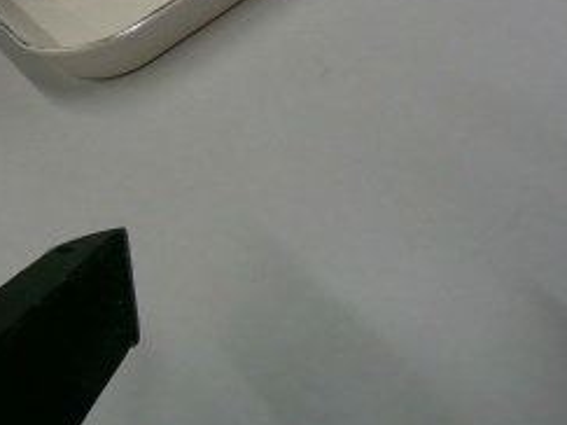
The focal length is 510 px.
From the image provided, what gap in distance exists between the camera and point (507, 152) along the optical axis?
0.133 metres

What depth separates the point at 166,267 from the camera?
135 millimetres

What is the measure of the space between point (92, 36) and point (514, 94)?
153mm

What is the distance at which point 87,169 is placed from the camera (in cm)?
16.1

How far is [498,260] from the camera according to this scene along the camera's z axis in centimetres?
11.7

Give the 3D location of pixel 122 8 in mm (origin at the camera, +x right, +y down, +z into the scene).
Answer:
(-62, -80, 203)

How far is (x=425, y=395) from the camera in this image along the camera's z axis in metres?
0.104

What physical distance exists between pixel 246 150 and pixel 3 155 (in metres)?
0.081

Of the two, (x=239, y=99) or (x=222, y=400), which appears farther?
(x=239, y=99)

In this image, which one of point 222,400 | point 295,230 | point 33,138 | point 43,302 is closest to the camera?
point 43,302

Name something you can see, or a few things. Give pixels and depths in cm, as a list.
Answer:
- bench (446,162): 13.5 cm

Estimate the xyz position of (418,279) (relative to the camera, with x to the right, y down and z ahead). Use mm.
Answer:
(32, 16, 118)

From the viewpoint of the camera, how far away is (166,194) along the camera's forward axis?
0.488 ft

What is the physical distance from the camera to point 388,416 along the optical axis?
103mm

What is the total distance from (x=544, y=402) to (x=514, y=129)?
2.91 inches

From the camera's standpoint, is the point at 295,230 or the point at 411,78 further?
the point at 411,78

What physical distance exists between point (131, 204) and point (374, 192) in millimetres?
69

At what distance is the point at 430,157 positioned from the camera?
137mm
